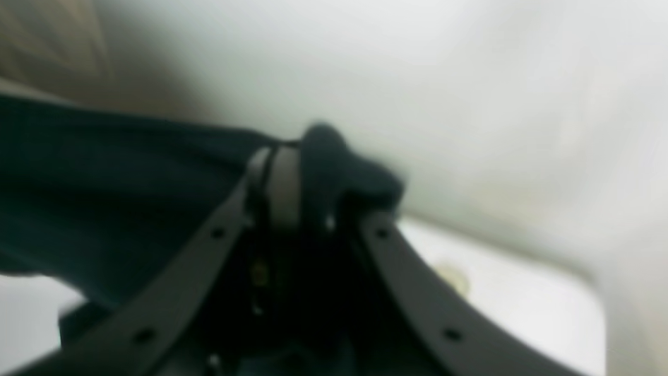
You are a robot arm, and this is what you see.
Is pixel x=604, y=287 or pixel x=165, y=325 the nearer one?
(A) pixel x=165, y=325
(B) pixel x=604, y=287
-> (A) pixel x=165, y=325
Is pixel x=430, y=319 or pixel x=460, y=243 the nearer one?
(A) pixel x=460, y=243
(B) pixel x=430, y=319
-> (B) pixel x=430, y=319
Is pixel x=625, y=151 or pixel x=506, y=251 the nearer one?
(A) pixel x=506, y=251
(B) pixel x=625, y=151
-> (B) pixel x=625, y=151
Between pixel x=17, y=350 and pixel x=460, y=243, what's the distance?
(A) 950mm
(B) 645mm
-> (B) 645mm
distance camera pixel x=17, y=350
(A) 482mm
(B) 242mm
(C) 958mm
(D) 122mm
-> (A) 482mm
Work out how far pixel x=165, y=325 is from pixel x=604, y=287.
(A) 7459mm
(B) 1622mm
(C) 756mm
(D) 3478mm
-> (C) 756mm
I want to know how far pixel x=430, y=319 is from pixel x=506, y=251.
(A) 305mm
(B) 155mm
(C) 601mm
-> (C) 601mm
